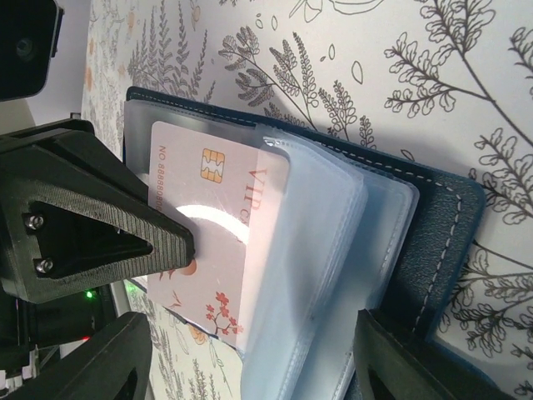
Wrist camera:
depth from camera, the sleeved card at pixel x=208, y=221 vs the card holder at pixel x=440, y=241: farther
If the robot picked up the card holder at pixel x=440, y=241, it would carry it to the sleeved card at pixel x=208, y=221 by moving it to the left in the frame.
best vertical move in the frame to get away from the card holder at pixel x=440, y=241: down
